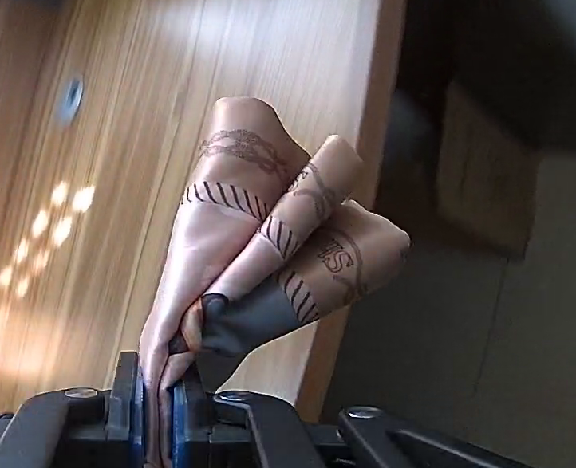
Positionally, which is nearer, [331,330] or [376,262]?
[376,262]

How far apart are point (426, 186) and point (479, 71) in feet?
0.61

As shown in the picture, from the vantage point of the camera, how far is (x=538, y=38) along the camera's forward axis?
693 millimetres

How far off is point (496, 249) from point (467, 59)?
1.368ft

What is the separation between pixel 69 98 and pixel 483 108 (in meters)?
0.64

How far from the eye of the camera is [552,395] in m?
0.99

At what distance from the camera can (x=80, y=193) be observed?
619 mm

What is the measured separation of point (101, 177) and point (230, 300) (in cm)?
51.2

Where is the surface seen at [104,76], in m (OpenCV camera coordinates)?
(-0.208, -0.184, 0.645)

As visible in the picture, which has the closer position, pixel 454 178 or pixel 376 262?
pixel 376 262

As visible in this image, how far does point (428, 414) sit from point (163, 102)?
894mm

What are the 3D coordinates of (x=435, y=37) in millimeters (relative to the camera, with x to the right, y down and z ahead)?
(202, -251, 733)

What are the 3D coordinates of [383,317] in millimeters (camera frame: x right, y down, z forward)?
(212, 181, 1281)

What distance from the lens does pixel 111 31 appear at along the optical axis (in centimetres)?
66.8

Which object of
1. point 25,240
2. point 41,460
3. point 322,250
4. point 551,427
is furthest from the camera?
point 551,427

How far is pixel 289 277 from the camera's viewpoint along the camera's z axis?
120mm

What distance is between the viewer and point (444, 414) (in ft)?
3.71

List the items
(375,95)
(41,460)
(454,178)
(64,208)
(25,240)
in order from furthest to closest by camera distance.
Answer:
(454,178) > (25,240) > (64,208) > (375,95) > (41,460)

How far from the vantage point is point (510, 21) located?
667 millimetres

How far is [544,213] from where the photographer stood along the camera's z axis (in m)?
1.08

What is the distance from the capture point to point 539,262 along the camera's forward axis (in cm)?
107.1

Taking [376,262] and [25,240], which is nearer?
[376,262]
